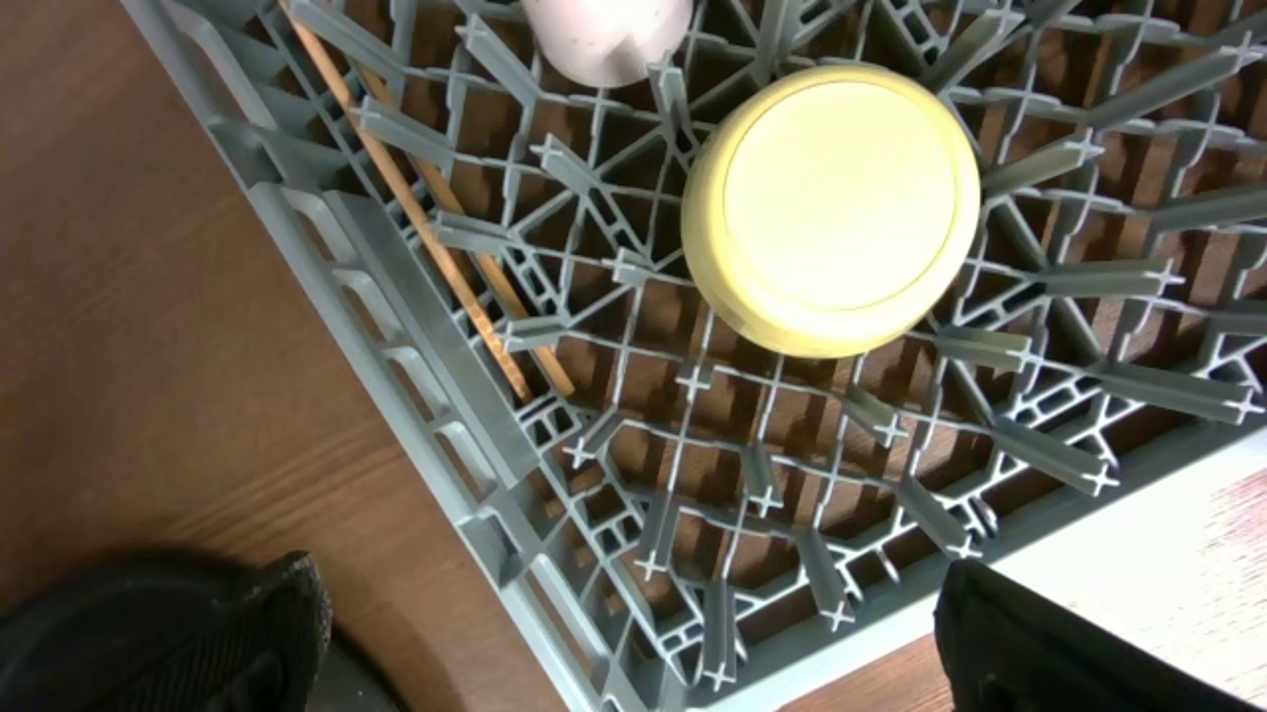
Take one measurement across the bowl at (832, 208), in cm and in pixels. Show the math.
Actual size ≈ 10.2 cm
Opposite edges: (732, 112), (930, 309)
Apparent size = √((930 - 732)² + (309 - 112)²) = 279 px
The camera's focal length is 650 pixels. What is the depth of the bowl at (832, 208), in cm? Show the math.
Distance from the camera = focal length · actual size / apparent size = 650 · 10.2 / 279 = 23.8 cm
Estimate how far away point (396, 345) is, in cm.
27.9
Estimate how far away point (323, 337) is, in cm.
36.9
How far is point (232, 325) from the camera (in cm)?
37.7
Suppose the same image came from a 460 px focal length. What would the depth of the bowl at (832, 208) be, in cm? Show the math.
Distance from the camera = focal length · actual size / apparent size = 460 · 10.2 / 279 = 16.8 cm
